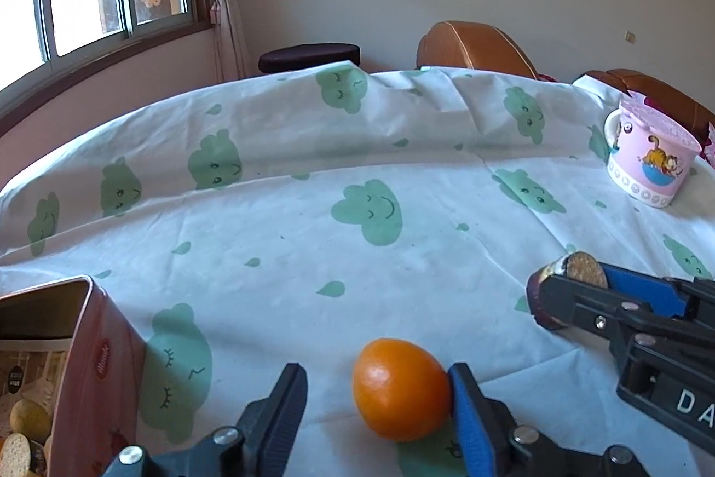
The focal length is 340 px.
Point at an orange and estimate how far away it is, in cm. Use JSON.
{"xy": [400, 389], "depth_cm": 10.3}
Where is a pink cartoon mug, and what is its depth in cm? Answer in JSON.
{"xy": [651, 161], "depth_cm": 21.8}
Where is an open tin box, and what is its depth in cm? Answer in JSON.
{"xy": [111, 367], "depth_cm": 10.4}
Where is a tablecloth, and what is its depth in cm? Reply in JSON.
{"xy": [385, 175], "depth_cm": 23.8}
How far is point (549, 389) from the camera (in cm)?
12.9
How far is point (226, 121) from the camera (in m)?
0.22
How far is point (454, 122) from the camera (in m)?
0.26
